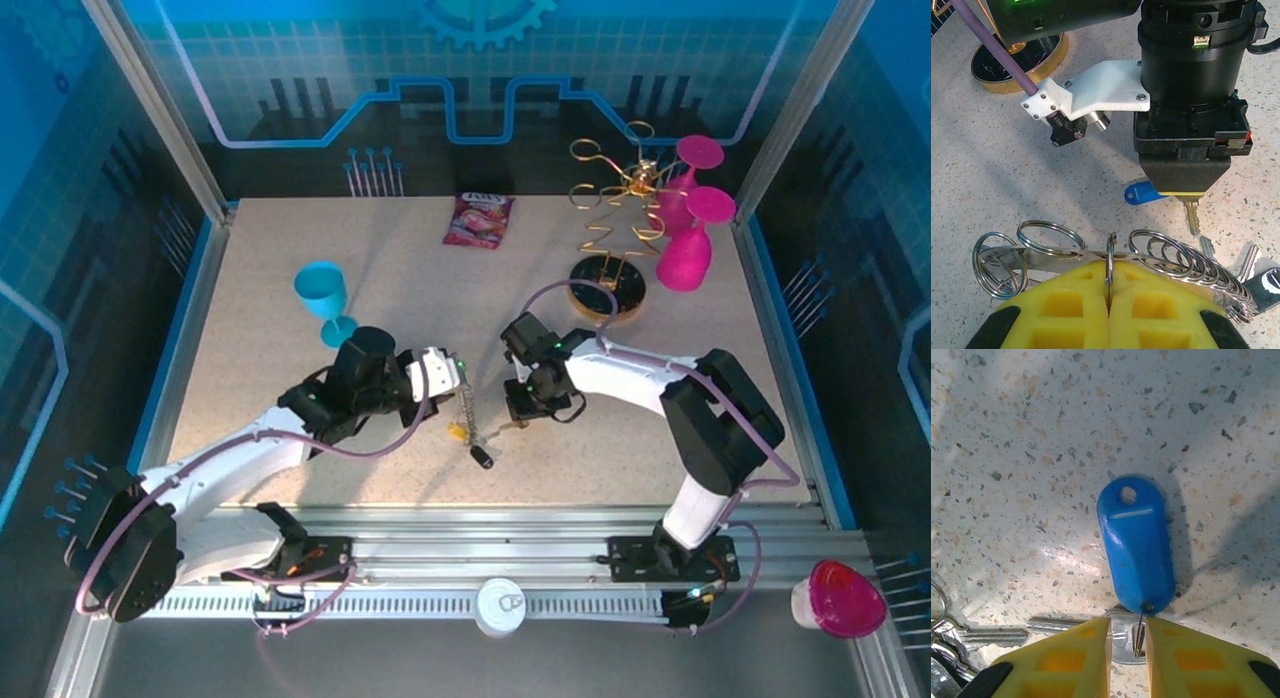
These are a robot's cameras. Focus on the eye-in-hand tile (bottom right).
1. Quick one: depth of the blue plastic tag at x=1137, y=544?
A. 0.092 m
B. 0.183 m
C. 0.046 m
A
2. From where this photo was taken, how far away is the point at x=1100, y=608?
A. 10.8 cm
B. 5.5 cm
A
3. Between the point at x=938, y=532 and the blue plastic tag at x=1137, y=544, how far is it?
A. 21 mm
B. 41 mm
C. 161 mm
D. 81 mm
D
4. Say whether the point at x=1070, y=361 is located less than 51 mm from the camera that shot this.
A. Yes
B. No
B
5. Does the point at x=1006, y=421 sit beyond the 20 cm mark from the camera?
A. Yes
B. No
B
